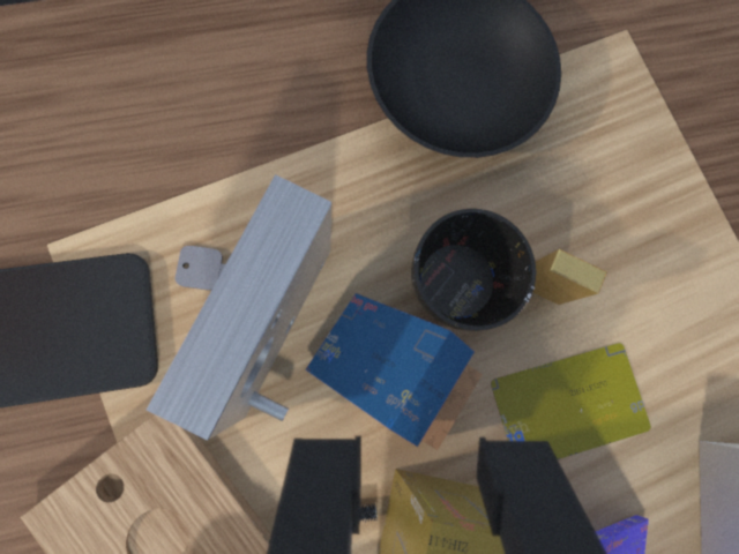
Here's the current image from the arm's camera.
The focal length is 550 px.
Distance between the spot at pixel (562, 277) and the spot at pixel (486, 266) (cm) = 5.4
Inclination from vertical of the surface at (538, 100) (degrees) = 38
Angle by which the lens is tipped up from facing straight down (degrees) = 10
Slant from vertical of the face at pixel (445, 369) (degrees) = 54
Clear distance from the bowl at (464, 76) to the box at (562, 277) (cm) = 6.5
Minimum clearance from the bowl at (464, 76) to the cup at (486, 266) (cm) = 3.7
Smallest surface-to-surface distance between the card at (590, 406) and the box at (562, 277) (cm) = 3.1
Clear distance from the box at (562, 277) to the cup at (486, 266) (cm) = 0.5
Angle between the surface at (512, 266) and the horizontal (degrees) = 78
